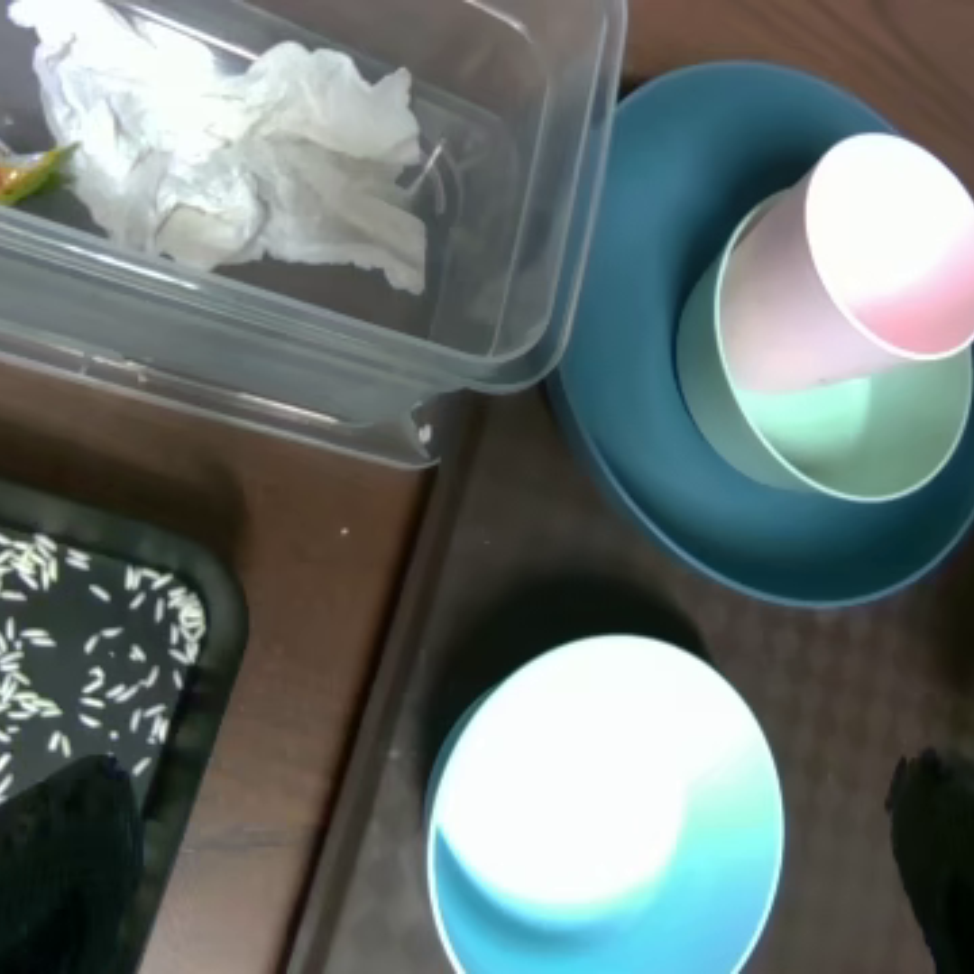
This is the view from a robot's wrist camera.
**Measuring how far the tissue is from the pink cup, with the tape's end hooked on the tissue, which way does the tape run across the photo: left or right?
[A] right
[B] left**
[A] right

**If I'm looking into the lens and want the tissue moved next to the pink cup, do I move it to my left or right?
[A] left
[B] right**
[A] left

